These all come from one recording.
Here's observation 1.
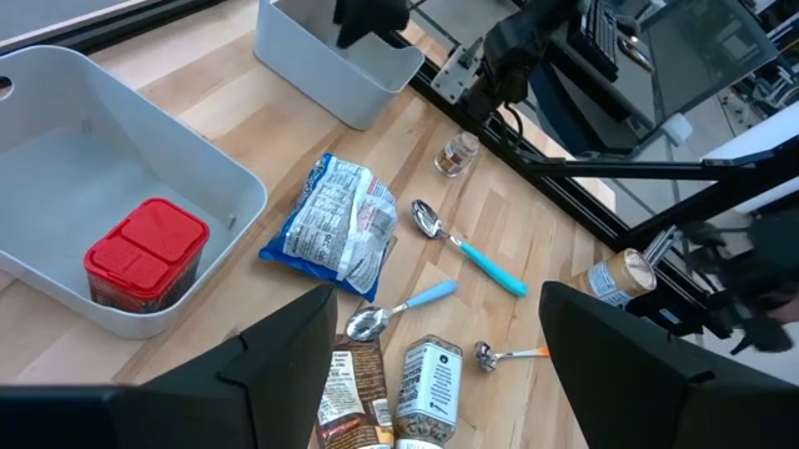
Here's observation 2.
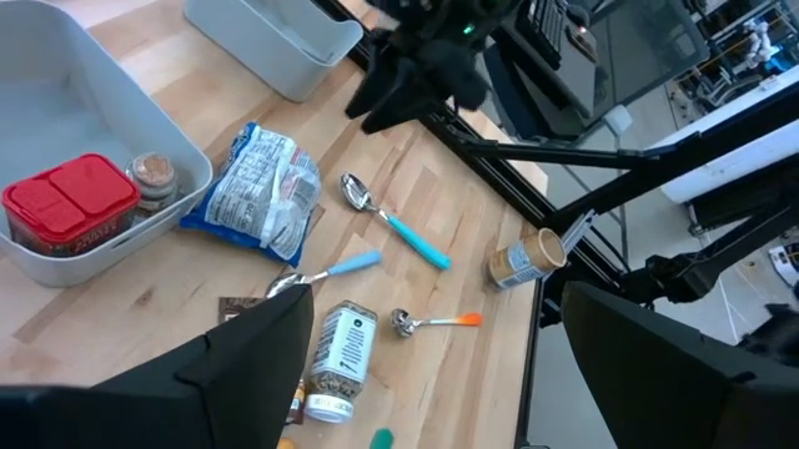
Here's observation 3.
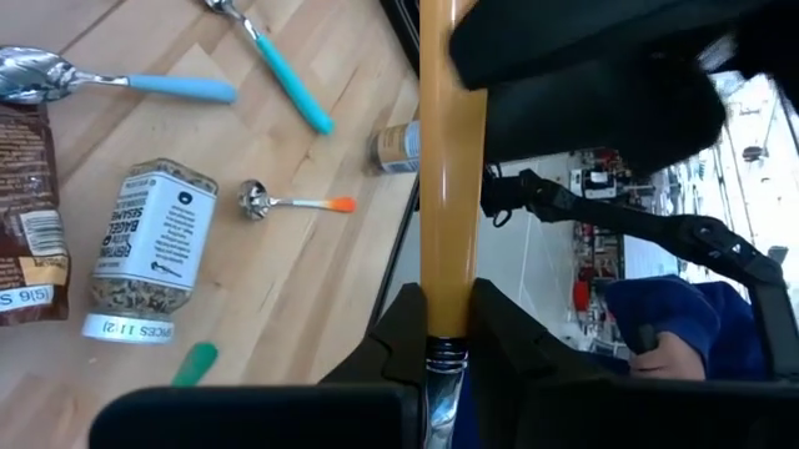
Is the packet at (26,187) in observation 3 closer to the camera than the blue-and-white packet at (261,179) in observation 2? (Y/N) Y
